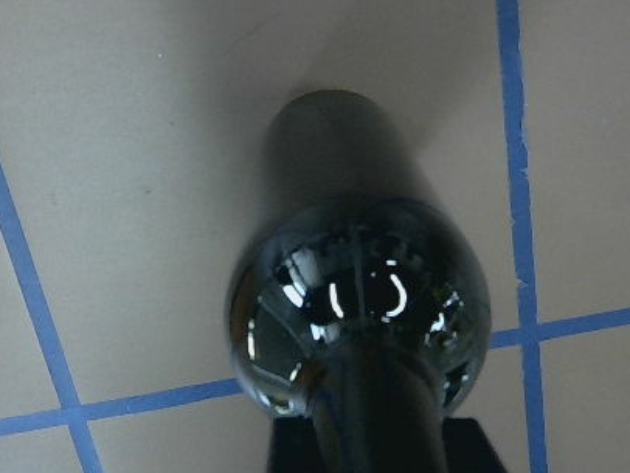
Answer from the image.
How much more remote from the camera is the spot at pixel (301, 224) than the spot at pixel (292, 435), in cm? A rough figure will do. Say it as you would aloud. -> Four centimetres
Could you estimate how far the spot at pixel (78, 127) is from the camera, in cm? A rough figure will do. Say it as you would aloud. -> Thirty-three centimetres
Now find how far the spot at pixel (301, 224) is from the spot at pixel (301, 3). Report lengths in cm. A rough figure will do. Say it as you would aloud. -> Fifteen centimetres
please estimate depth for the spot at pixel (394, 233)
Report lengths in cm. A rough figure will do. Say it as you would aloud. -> Eighteen centimetres
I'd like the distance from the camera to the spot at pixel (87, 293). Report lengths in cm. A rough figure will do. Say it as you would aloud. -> Thirty-six centimetres
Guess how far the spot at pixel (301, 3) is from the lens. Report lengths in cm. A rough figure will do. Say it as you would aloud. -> Thirty-one centimetres
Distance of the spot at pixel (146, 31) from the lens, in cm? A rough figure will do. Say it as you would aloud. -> Thirty-one centimetres
